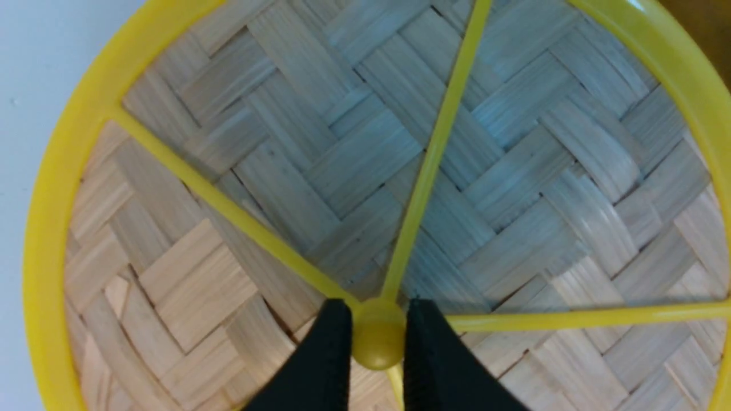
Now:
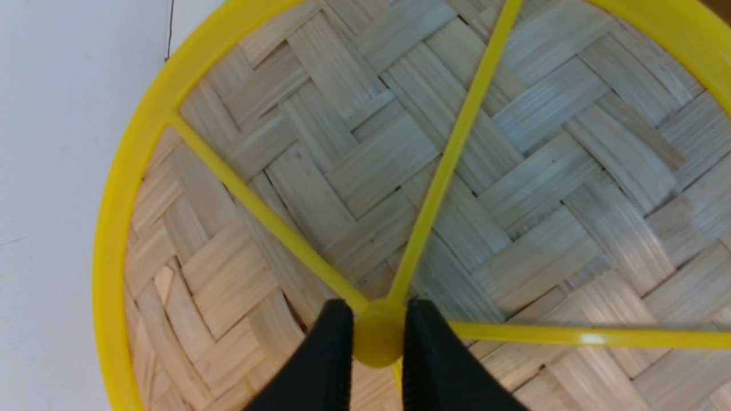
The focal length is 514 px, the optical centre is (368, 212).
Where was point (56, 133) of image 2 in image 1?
hidden
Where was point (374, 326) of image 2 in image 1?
moved
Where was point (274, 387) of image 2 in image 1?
on the gripper
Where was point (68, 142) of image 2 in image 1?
hidden
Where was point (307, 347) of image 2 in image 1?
on the gripper
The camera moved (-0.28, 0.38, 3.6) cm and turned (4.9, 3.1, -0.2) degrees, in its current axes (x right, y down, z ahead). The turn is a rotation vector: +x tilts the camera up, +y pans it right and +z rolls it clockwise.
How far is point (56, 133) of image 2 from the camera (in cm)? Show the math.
Same point in image 1: hidden, so can't triangulate
Estimated depth: about 25.6 cm
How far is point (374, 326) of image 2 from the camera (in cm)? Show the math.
Same point in image 1: it moved, so can't triangulate
Estimated depth: about 11.3 cm
